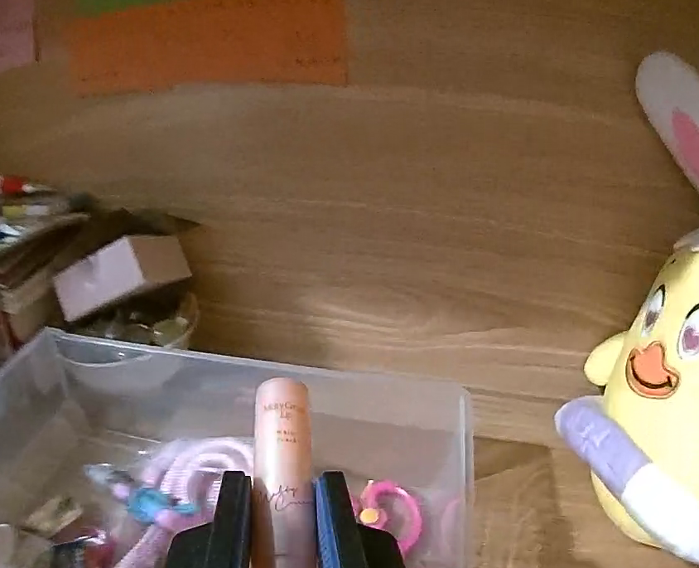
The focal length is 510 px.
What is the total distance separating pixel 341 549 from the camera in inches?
3.23

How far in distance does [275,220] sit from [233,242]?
0.121 ft

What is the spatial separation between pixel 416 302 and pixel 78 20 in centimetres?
32.5

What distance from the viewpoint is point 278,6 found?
11.32 inches

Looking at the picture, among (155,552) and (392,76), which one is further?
(392,76)

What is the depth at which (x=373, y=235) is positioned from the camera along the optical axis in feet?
1.120

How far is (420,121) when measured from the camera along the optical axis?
305mm

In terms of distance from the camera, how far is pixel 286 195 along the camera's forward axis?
1.118ft

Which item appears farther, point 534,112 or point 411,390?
point 534,112

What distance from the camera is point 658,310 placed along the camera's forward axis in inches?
9.56

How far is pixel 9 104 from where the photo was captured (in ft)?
1.106

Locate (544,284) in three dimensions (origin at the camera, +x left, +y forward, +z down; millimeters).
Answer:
(-133, 331, -3)

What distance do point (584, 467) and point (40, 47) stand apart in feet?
1.635

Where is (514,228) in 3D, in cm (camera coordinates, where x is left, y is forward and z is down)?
(-10.8, 32.1, -3.8)

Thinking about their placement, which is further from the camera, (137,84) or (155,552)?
(137,84)

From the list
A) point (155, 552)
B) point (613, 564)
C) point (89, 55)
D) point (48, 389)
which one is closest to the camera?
point (155, 552)

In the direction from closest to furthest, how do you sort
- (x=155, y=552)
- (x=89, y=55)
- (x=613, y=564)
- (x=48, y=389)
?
(x=155, y=552)
(x=613, y=564)
(x=48, y=389)
(x=89, y=55)

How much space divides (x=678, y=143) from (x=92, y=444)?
1.369 ft

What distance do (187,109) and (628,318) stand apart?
33.7cm

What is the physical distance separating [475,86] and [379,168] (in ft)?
0.269

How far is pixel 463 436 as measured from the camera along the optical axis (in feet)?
0.740

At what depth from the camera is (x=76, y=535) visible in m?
0.216

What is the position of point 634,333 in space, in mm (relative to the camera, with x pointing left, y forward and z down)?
(-169, 266, 22)
